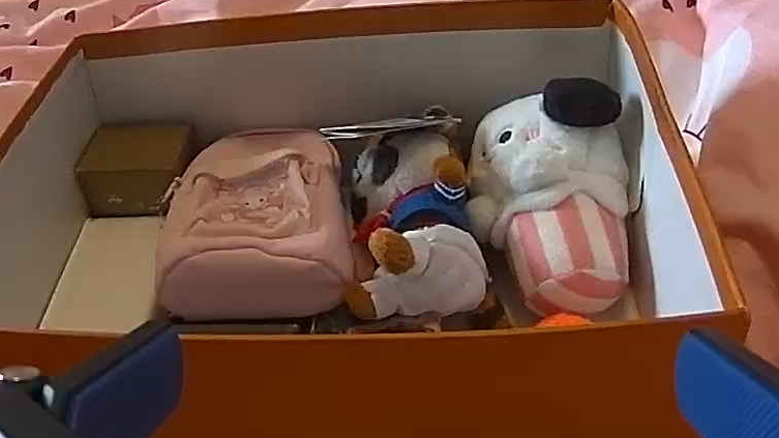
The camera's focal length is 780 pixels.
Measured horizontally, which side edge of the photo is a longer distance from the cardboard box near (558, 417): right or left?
left
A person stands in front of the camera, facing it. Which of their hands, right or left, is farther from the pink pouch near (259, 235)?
left
